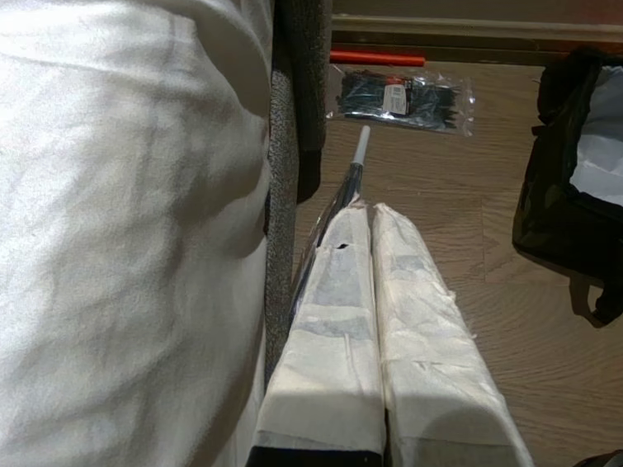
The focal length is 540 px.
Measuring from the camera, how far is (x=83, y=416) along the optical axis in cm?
14.9

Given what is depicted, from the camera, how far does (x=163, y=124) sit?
198 mm

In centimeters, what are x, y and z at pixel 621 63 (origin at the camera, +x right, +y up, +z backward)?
(38.2, 20.9, -66.2)

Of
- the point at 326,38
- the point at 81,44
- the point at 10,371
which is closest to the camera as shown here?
the point at 10,371

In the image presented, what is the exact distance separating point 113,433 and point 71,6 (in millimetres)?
139

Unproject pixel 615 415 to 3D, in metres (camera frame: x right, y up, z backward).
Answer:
(0.381, -0.229, -0.660)

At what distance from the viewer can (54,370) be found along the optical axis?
14.5cm

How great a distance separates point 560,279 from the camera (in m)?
0.72

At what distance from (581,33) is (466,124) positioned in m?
0.21

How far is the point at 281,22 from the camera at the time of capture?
469 millimetres

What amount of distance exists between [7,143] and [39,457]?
8.8cm

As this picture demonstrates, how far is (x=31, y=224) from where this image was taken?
0.499 ft

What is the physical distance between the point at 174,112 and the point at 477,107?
71.2 cm

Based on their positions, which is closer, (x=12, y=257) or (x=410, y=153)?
(x=12, y=257)

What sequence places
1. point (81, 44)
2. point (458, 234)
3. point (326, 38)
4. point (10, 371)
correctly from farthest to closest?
point (458, 234) > point (326, 38) > point (81, 44) > point (10, 371)

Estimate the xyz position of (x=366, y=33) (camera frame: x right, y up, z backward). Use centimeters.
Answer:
(8.4, 30.7, -83.5)

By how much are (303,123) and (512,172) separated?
35.3cm

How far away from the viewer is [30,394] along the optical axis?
0.14 meters

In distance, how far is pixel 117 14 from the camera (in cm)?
19.1

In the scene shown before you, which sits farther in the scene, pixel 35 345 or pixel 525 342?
pixel 525 342

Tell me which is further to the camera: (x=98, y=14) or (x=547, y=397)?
(x=547, y=397)

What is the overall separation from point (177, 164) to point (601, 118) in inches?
28.29

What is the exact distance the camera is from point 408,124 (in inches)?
32.45
